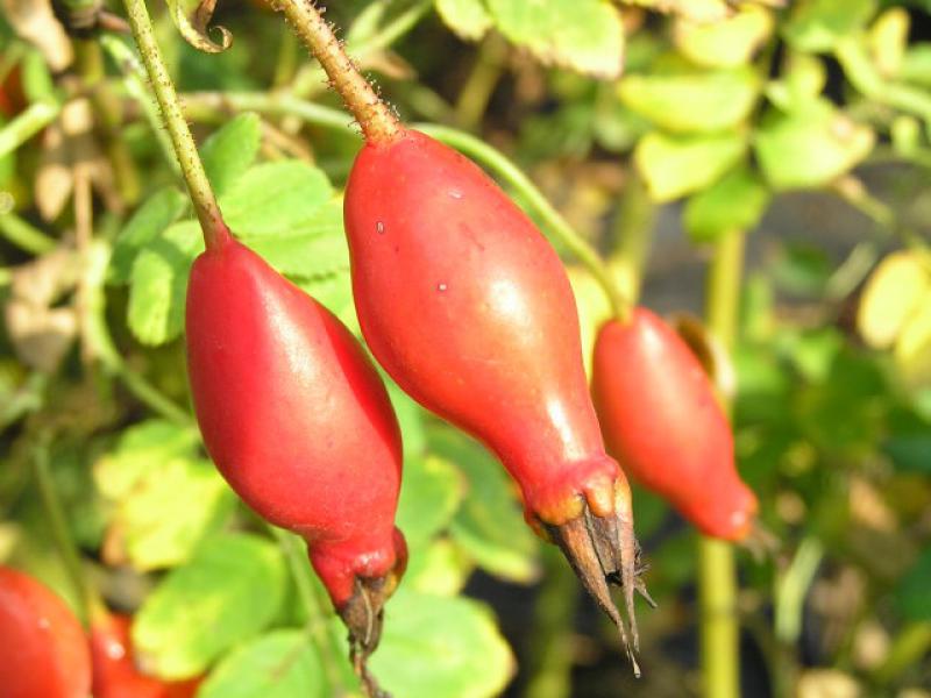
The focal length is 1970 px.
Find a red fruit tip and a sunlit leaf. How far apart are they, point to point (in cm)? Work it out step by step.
Red fruit tip: at (606, 563), depth ≈ 12.1 cm
Sunlit leaf: at (210, 605), depth ≈ 16.7 cm
Offset in the image plane ≈ 3.2 cm
Depth offset = 16.7 - 12.1 = 4.6 cm
Straight-line distance = √(offset in the image plane² + depth offset²) = √(3.2² + 4.6²) = 5.6 cm
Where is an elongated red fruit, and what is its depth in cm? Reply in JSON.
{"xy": [488, 341], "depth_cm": 12.0}
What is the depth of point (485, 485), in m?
0.198
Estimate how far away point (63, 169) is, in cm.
17.2
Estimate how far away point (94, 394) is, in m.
0.184
